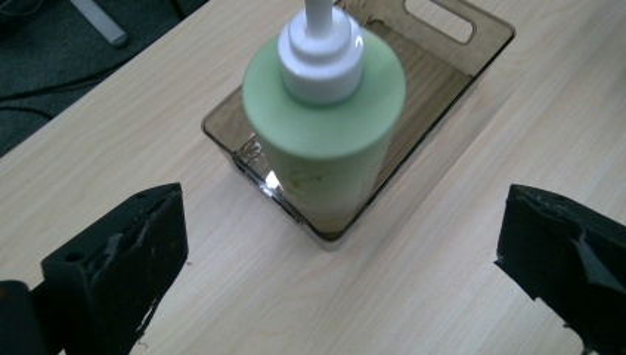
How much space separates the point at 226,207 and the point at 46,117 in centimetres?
122.8

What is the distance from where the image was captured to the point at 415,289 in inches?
11.53

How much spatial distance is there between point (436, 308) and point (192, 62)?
1.264 ft

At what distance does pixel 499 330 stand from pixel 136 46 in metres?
1.430

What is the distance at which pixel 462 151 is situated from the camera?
33.4cm

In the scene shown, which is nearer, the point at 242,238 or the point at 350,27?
the point at 350,27

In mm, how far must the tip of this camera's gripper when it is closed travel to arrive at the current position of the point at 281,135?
45

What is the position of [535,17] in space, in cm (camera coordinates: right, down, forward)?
(27.1, -19.6, 38.8)

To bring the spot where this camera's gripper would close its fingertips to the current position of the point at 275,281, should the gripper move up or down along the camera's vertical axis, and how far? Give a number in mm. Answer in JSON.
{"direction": "down", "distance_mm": 91}

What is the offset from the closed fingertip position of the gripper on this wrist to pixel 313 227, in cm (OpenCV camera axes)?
(-0.9, 3.0, 13.2)

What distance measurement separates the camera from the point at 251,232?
320 millimetres

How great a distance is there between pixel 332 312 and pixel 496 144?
23.9 centimetres

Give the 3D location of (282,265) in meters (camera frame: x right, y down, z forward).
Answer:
(-0.029, 0.084, 0.308)

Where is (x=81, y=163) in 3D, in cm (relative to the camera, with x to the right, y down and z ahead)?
(-26.2, -1.6, 36.0)

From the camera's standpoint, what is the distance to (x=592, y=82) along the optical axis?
1.156ft

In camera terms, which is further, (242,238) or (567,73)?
(567,73)

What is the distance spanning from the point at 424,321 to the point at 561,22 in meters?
0.385

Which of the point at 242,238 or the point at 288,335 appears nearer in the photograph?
the point at 288,335

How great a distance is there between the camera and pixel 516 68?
363 millimetres

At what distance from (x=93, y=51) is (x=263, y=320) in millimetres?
1397

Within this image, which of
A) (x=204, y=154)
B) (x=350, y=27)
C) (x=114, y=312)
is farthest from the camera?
(x=204, y=154)

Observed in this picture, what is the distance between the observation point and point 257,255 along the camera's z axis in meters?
0.312

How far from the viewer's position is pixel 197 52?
0.404 metres

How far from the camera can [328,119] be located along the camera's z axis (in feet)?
0.457

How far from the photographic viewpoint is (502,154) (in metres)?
0.329

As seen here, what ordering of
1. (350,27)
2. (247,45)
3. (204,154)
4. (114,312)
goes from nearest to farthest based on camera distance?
1. (114,312)
2. (350,27)
3. (204,154)
4. (247,45)

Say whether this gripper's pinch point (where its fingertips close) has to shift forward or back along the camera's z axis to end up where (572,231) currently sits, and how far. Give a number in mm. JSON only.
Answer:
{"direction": "back", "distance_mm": 46}
